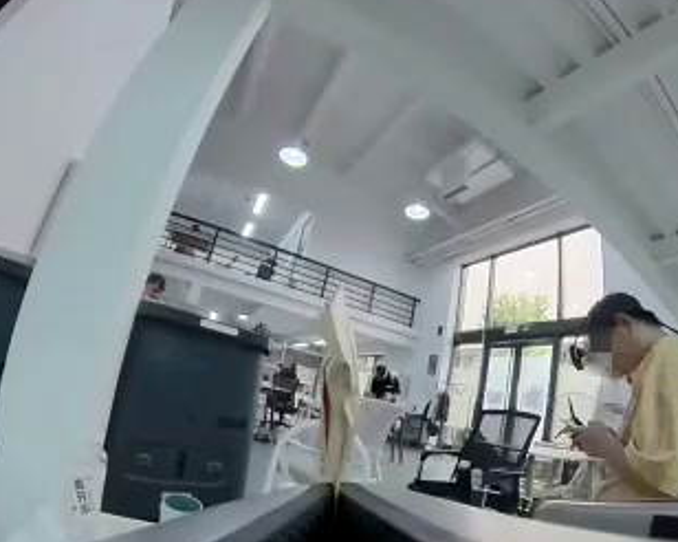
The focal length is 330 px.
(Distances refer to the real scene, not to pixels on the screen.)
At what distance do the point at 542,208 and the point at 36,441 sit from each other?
20.776 feet

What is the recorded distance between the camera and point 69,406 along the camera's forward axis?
1.728 ft

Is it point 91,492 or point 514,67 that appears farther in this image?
point 514,67

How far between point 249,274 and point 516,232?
5.098 meters

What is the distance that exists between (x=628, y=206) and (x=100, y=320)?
3104 millimetres

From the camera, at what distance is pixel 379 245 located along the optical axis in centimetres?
716.8

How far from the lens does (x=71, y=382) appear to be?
54.2 centimetres

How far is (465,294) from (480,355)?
1476 mm

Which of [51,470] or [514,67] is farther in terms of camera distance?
[514,67]

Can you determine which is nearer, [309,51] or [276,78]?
[309,51]

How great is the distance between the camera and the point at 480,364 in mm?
5768

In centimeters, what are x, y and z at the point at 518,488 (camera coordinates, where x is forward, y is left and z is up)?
(142.5, -98.5, -114.1)

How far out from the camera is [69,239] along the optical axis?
0.603 metres

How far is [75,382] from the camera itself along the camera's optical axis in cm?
54.6

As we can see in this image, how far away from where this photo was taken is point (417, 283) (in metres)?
7.465

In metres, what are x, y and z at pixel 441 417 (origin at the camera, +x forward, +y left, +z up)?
(5.759, -1.973, -2.753)

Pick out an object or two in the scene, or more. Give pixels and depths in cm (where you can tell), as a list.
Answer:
- cup (181, 505)
- packet (342, 399): 10.5 cm

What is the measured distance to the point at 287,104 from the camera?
5423 mm
